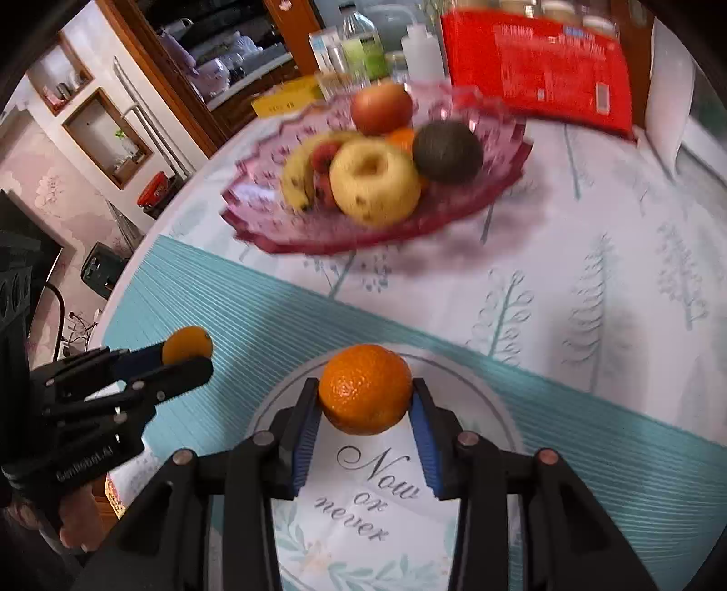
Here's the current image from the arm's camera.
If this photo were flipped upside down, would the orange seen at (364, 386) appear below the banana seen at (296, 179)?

No.

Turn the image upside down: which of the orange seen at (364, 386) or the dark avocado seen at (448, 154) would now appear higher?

The orange.

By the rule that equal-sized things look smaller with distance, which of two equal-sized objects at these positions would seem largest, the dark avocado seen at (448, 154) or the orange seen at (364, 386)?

The orange.

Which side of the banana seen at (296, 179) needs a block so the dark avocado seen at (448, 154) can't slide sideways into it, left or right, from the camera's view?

Right.

